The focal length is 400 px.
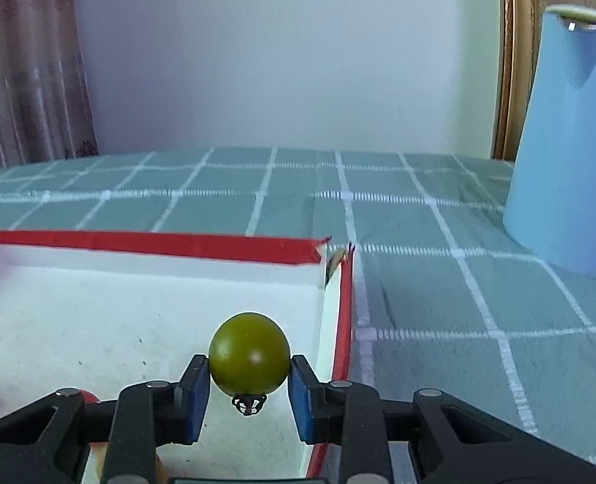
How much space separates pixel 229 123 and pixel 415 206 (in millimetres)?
812

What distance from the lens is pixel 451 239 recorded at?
352 mm

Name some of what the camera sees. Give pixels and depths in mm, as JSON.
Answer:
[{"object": "green tomato", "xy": [249, 354], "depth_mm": 120}, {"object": "blue kettle", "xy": [580, 139], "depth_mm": 280}, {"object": "red tray", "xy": [154, 242], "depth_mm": 282}]

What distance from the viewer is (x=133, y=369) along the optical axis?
21.1 cm

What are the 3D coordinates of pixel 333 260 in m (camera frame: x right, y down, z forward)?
(0.024, 0.012, 0.273)

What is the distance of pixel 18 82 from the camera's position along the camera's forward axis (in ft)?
3.12

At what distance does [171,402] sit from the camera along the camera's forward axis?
3.43 inches

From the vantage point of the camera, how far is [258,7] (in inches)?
36.39

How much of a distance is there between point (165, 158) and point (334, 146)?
22.89 inches

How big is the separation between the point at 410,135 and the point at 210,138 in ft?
1.83

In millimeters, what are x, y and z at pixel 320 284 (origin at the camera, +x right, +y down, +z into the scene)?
(16, 28, 277)

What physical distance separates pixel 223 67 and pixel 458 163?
2.404 ft

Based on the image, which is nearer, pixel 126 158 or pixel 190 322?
pixel 190 322

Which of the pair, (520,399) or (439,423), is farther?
(520,399)

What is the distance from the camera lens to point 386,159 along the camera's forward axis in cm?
54.9

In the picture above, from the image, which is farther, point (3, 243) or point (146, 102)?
point (146, 102)

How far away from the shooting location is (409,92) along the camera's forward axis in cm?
92.5

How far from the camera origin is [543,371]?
21.1 centimetres
